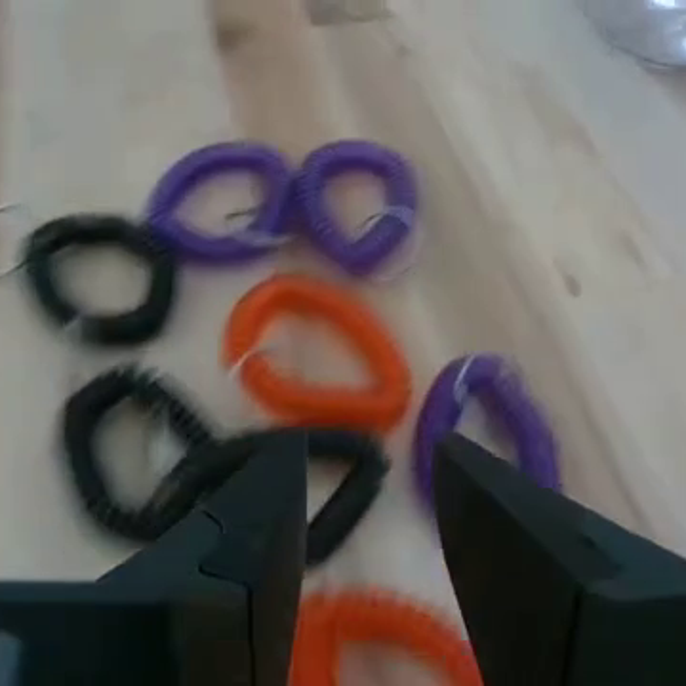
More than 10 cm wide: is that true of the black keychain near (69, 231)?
No.
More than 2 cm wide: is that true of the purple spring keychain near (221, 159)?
Yes.
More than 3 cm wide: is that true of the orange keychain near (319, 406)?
Yes.
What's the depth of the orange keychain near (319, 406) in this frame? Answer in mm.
166
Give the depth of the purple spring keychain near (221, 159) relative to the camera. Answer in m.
0.221
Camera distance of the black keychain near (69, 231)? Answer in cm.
19.7
